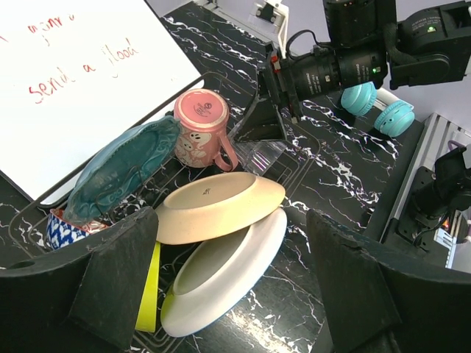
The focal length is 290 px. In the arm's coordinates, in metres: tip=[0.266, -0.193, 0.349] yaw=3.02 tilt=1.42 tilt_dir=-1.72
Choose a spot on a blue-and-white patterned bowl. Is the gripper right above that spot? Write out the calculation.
Blue-and-white patterned bowl: pixel (62, 233)
Spot straight below the gripper: (207, 285)
Error right in the picture ≈ -0.173 m
Error up in the picture ≈ 0.061 m
Picture right, in the arm's axes = (cos(yaw), sin(yaw)) = (cos(3.02), sin(3.02)) = (-0.993, 0.121)
Picture up, in the arm's axes = (-sin(yaw), cos(yaw)) = (-0.121, -0.993)
Move = error right · picture right + error up · picture up = -0.173 · (-0.993, 0.121) + 0.061 · (-0.121, -0.993) = (0.164, -0.082) m
Goal = tip + move = (0.266, -0.193) + (0.164, -0.082) = (0.430, -0.275) m
Length of the move = √(0.164² + (-0.082)²) = 0.183 m
Lined up (within 0.02 m)? 0.183 ≥ 0.02, so no
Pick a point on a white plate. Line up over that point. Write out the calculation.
White plate: pixel (226, 265)
Spot straight below the gripper: (207, 285)
Error right in the picture ≈ 0.018 m
Error up in the picture ≈ 0.020 m
Picture right, in the arm's axes = (cos(yaw), sin(yaw)) = (cos(3.02), sin(3.02)) = (-0.993, 0.121)
Picture up, in the arm's axes = (-sin(yaw), cos(yaw)) = (-0.121, -0.993)
Move = error right · picture right + error up · picture up = 0.018 · (-0.993, 0.121) + 0.020 · (-0.121, -0.993) = (-0.020, -0.018) m
Goal = tip + move = (0.266, -0.193) + (-0.020, -0.018) = (0.246, -0.211) m
Length of the move = √((-0.020)² + (-0.018)²) = 0.027 m
Lined up before moving (within 0.02 m)? 0.027 ≥ 0.02, so no
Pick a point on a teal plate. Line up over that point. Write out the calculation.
Teal plate: pixel (118, 169)
Spot straight below the gripper: (207, 285)
Error right in the picture ≈ -0.132 m
Error up in the picture ≈ 0.162 m
Picture right, in the arm's axes = (cos(yaw), sin(yaw)) = (cos(3.02), sin(3.02)) = (-0.993, 0.121)
Picture up, in the arm's axes = (-sin(yaw), cos(yaw)) = (-0.121, -0.993)
Move = error right · picture right + error up · picture up = -0.132 · (-0.993, 0.121) + 0.162 · (-0.121, -0.993) = (0.111, -0.177) m
Goal = tip + move = (0.266, -0.193) + (0.111, -0.177) = (0.377, -0.370) m
Length of the move = √(0.111² + (-0.177)²) = 0.209 m
Lined up before moving (within 0.02 m)? 0.209 ≥ 0.02, so no
